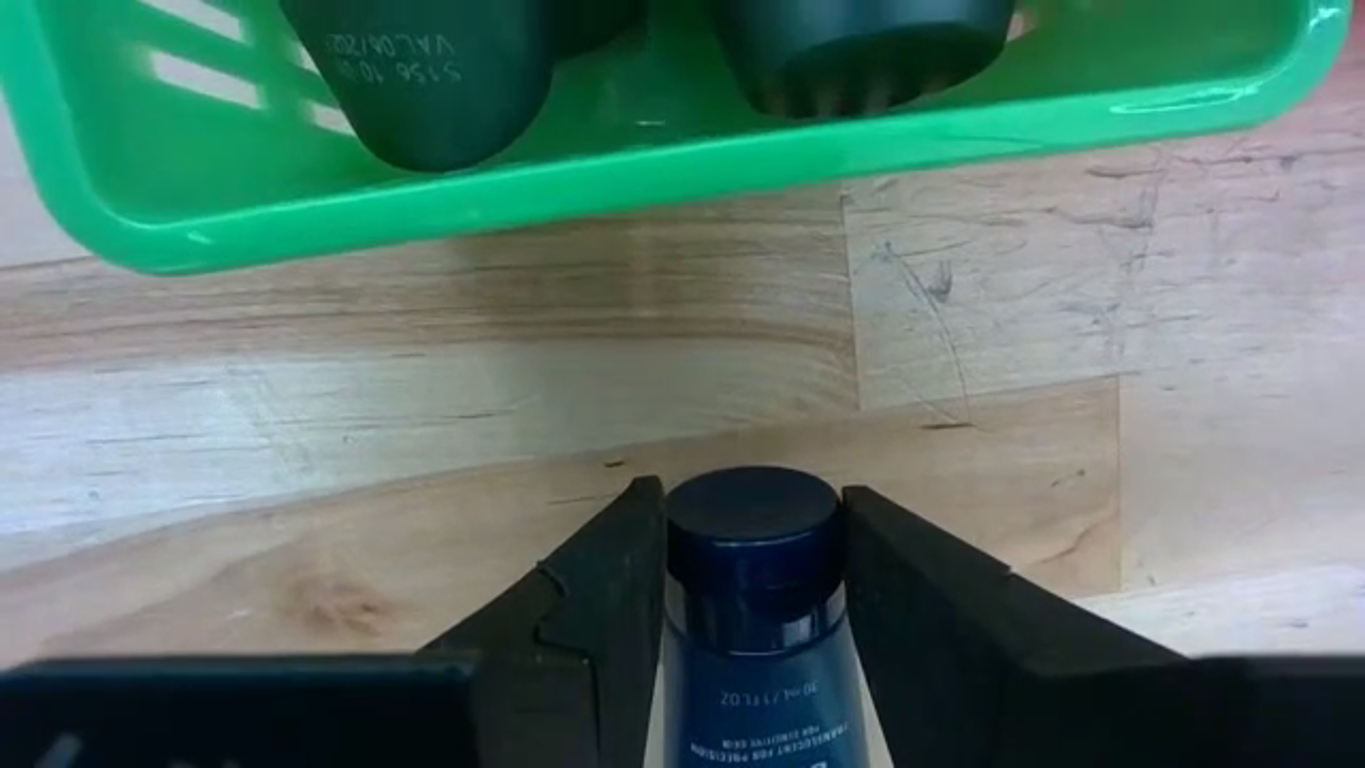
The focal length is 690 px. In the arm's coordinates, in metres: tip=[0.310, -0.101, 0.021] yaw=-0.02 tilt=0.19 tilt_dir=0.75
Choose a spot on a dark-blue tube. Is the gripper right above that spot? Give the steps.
Dark-blue tube: pixel (751, 577)
Spot straight below the gripper: (752, 510)
Gap right in the picture ~ -0.003 m
Gap up in the picture ~ -0.006 m
Picture right, in the arm's axes = (cos(yaw), sin(yaw)) = (cos(-0.02), sin(-0.02)) = (1.000, -0.020)
Picture up, in the arm's axes = (-sin(yaw), cos(yaw)) = (0.020, 1.000)
Move = gap right * picture right + gap up * picture up = -0.003 * (1.000, -0.020) + (-0.006) * (0.020, 1.000) = (-0.003, -0.006) m
Goal = tip + move = (0.310, -0.101) + (-0.003, -0.006) = (0.307, -0.107) m
Length of the move = sqrt((-0.003)**2 + (-0.006)**2) = 0.007 m
Lined up (within 0.02 m)? 0.007 < 0.02, so yes
